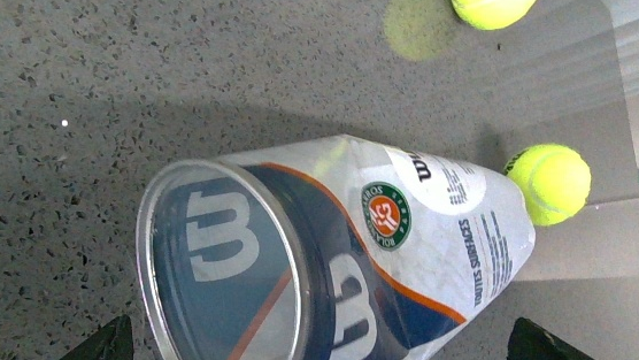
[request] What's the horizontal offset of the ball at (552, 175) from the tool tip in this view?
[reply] About 20.4cm to the right.
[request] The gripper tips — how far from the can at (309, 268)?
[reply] 1.9cm, roughly.
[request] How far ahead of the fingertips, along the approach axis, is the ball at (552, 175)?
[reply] Around 24.9cm to go.
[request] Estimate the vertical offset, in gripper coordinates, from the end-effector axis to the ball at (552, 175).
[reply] The gripper should go 6.2cm down.
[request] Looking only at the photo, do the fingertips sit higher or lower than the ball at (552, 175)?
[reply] The fingertips are lower in the photo.
